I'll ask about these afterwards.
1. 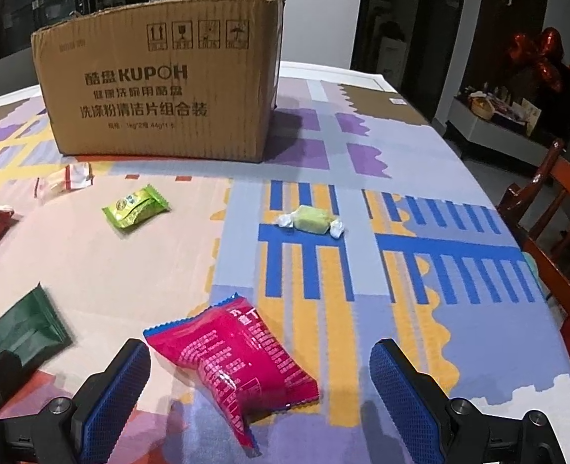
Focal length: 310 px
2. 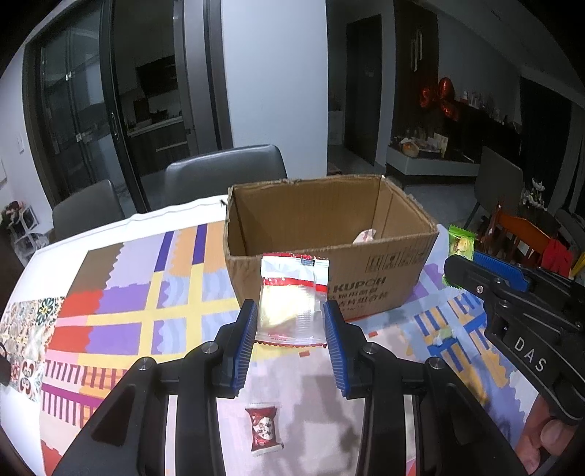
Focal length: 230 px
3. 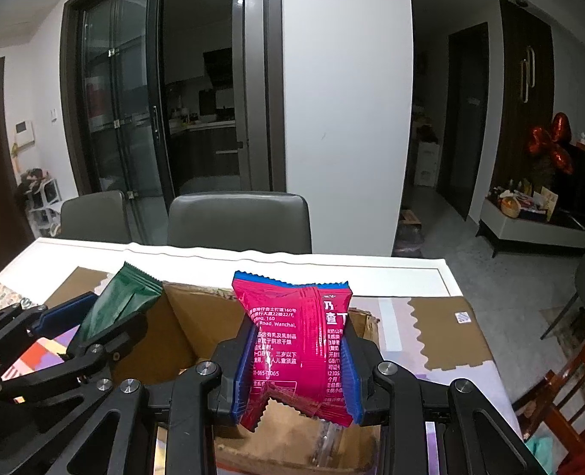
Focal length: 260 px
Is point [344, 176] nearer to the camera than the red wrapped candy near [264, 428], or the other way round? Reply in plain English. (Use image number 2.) In the depth comparison of the red wrapped candy near [264, 428] and point [344, 176], the closer one is the red wrapped candy near [264, 428].
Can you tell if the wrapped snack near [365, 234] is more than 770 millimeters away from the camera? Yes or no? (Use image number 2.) no
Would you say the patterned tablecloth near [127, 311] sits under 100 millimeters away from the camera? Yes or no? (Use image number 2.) no
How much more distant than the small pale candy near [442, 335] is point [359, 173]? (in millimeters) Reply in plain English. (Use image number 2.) Along the optical axis, point [359, 173] is offset behind the small pale candy near [442, 335] by 2220 millimeters.
